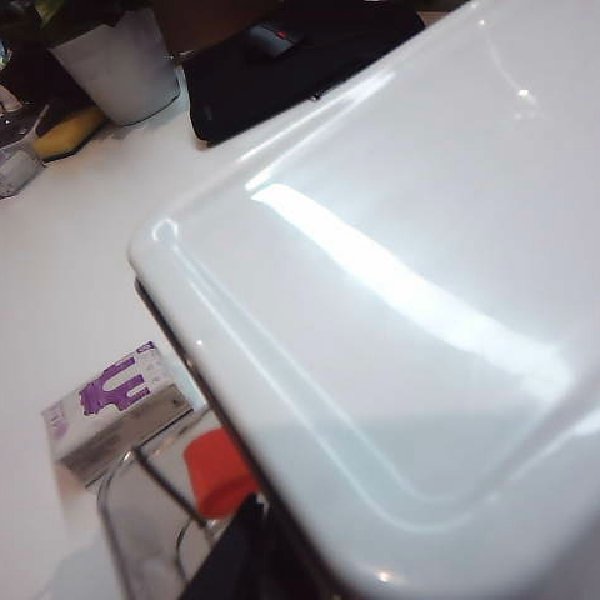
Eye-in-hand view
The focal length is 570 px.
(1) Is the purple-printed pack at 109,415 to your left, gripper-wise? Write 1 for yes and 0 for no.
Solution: 1
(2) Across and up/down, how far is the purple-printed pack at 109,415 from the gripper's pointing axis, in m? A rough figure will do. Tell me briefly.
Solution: The gripper should go 0.11m to the left and 0.13m down.
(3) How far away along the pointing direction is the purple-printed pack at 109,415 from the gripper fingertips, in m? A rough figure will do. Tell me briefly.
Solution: 0.17m from the fingertips.
